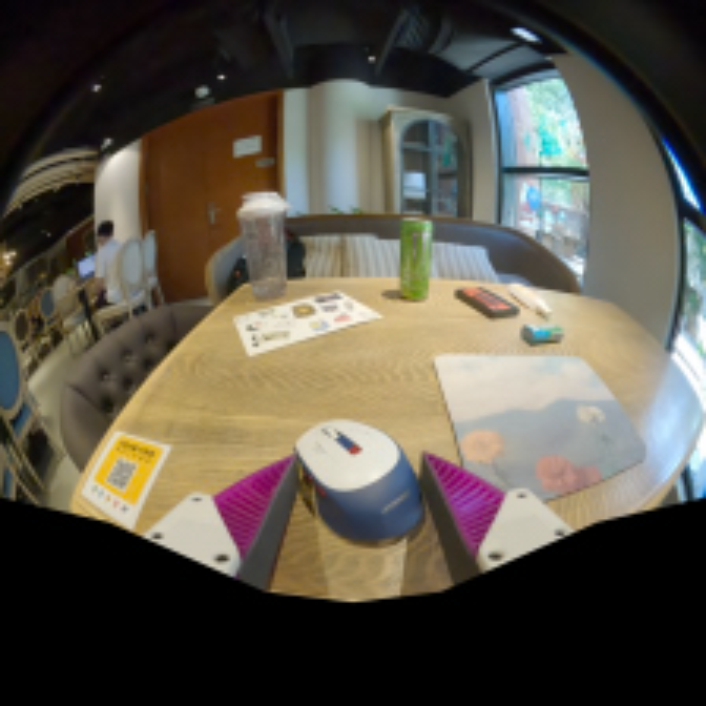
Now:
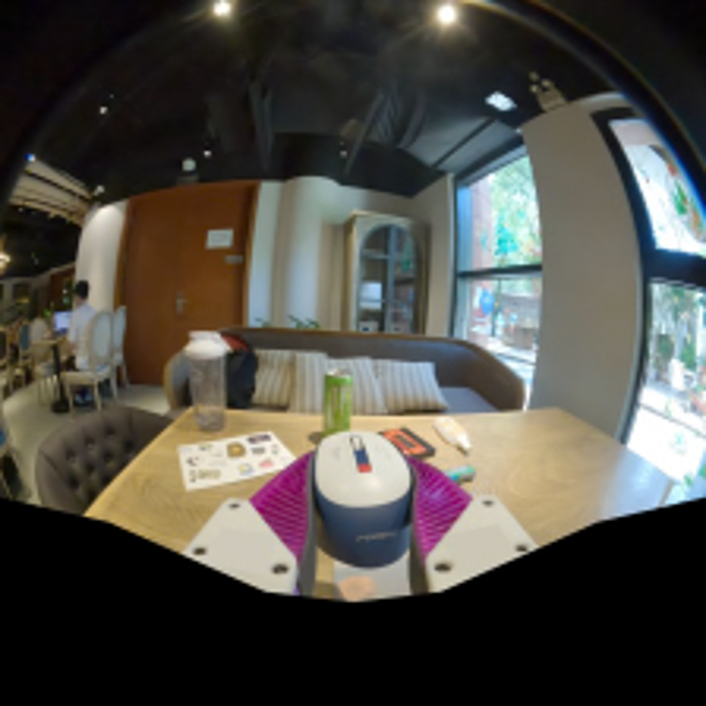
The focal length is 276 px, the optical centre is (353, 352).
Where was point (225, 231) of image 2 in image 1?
[252, 139]
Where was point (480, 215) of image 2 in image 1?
[521, 118]
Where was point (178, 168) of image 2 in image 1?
[190, 97]
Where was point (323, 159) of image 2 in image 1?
[350, 63]
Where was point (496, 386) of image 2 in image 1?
[549, 274]
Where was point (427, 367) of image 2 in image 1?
[480, 251]
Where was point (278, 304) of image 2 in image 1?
[318, 197]
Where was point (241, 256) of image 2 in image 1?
[272, 159]
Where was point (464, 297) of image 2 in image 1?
[511, 192]
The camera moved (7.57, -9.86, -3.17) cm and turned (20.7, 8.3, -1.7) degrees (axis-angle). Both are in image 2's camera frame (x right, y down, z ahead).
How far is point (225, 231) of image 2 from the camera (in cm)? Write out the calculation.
In image 1: (252, 139)
Lens distortion: too large to triangulate
Depth by eye ~ 278.8 cm
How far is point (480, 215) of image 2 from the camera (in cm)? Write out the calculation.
In image 1: (521, 118)
Lens distortion: too large to triangulate
Depth by eye ~ 221.2 cm
